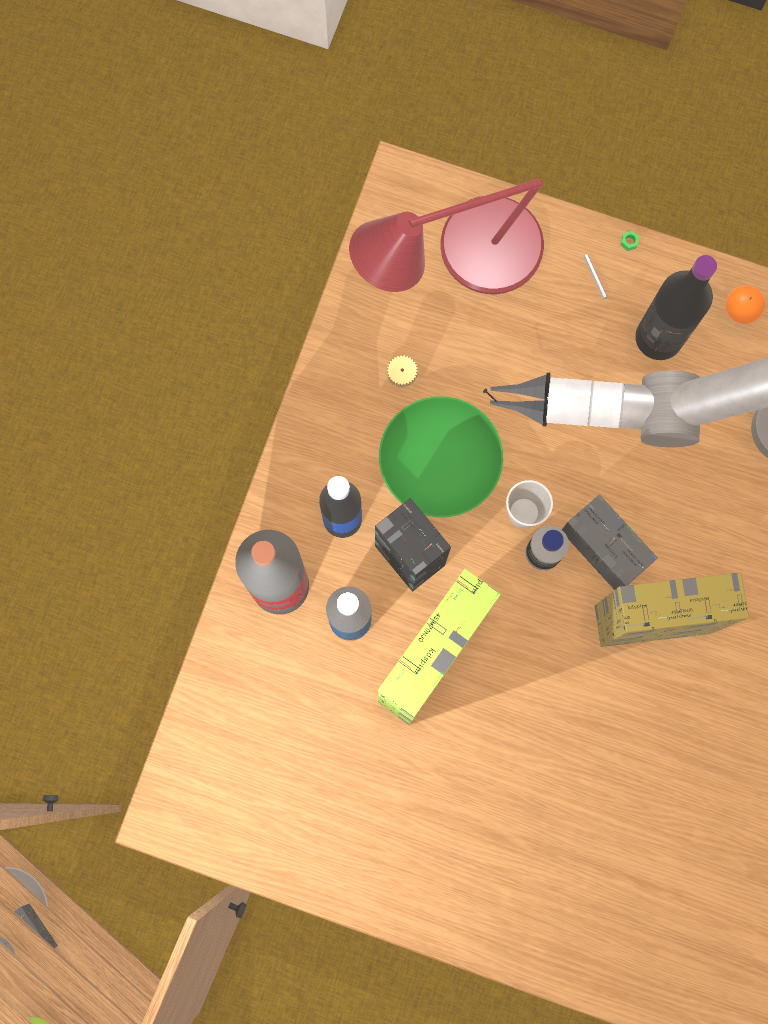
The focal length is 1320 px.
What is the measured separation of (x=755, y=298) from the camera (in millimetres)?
2043

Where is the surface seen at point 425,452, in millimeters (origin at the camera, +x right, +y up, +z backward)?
(64, 92, -2045)

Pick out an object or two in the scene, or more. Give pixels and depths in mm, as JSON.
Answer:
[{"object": "cup", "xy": [528, 504], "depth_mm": 2030}]

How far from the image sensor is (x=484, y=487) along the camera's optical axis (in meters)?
2.012

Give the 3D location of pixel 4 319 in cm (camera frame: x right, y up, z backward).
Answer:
(-85.7, 43.5, -299.1)

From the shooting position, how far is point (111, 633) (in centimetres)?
285.6

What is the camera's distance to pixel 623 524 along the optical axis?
195.3 cm

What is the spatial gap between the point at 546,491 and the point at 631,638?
249 millimetres

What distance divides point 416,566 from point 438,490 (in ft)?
0.739

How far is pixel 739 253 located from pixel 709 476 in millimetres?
1166

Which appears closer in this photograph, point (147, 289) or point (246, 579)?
point (246, 579)

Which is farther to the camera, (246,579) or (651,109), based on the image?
(651,109)

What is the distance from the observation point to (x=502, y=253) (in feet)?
6.871

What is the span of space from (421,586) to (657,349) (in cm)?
51.4

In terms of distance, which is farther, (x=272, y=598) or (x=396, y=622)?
(x=396, y=622)

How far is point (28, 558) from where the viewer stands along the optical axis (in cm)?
288.6

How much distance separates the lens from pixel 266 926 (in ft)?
8.991

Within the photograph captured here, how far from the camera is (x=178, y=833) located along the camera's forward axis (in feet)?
6.354
